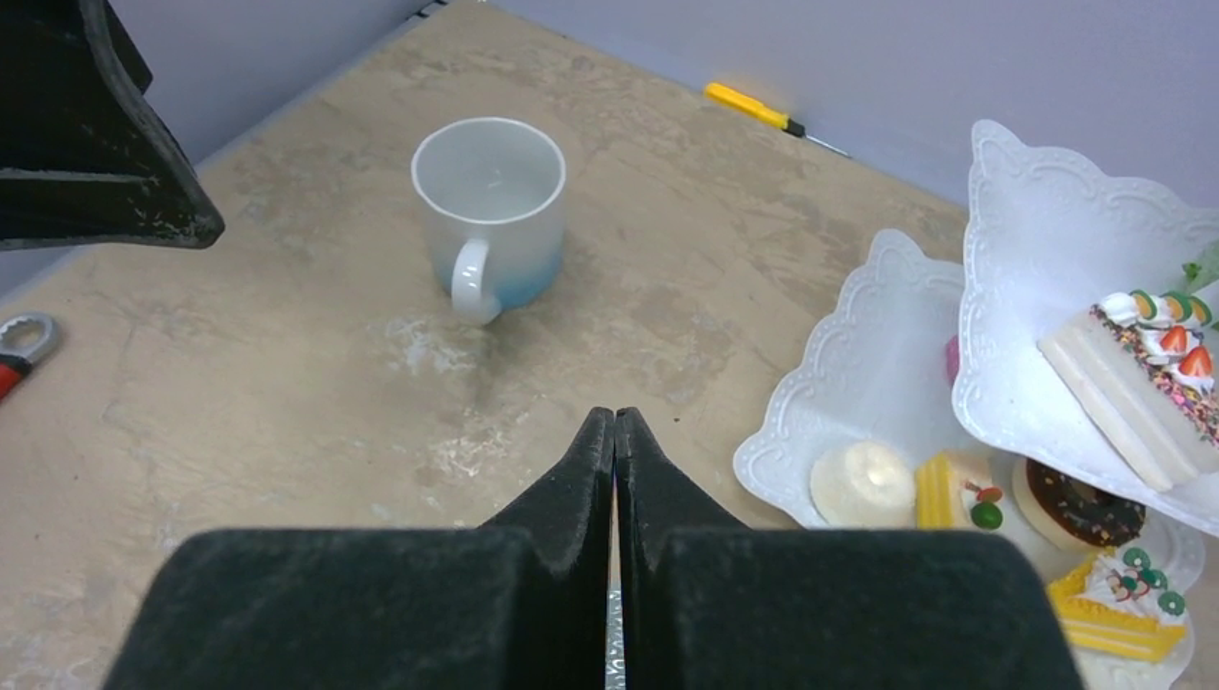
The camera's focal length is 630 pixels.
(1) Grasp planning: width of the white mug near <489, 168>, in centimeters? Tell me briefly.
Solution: The width of the white mug near <489, 168> is 7.8 cm.
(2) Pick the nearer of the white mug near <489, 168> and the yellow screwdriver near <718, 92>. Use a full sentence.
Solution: Between the yellow screwdriver near <718, 92> and the white mug near <489, 168>, the nearer to the camera turns out to be the white mug.
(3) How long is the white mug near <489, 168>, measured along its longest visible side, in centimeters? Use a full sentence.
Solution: The true length of the white mug near <489, 168>, not its pixel size, is 11.5 cm.
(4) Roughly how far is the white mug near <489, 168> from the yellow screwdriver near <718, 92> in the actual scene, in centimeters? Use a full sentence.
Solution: A string stretched from the white mug near <489, 168> to the yellow screwdriver near <718, 92> would measure 26.5 cm.
